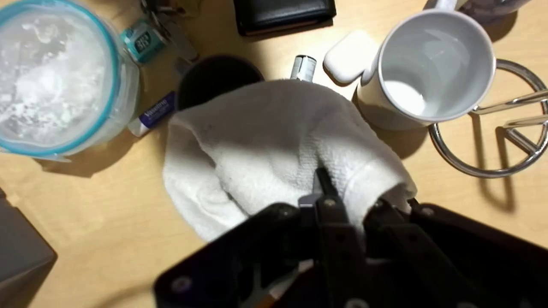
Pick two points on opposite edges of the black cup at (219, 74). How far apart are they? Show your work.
True span ~ 7.4 cm
Edge pixels: (177, 90), (250, 63)
Span in the image = sqrt((250 - 177)**2 + (90 - 63)**2) = 78 px
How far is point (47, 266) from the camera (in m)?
0.390
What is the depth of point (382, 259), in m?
0.100
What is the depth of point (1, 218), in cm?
36.2
